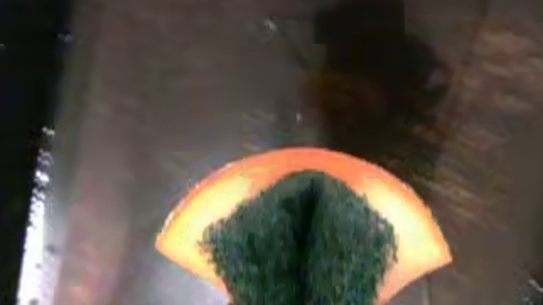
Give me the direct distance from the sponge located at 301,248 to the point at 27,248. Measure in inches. About 6.0 inches
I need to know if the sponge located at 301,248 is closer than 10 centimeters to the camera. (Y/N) Y
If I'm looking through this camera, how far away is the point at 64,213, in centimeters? About 19.6 centimeters
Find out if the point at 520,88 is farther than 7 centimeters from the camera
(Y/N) Y
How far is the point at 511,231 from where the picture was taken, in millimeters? About 175 millimeters
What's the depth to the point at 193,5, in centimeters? About 17.3 centimeters
